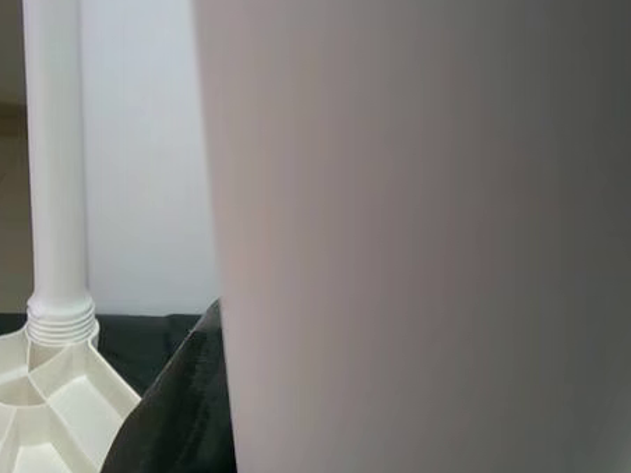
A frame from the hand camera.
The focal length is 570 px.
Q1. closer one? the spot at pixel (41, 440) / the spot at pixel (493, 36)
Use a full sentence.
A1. In this photo, of the spot at pixel (41, 440) and the spot at pixel (493, 36), the one closer to the camera is the spot at pixel (493, 36).

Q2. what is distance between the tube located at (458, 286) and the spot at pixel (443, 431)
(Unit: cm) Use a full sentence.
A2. Going straight from the tube located at (458, 286) to the spot at pixel (443, 431) covers 1.7 cm.

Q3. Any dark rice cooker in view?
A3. No.

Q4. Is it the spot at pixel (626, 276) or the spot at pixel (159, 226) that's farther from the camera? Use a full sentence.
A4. As for the spot at pixel (626, 276) and the spot at pixel (159, 226), the farther away is the spot at pixel (159, 226).

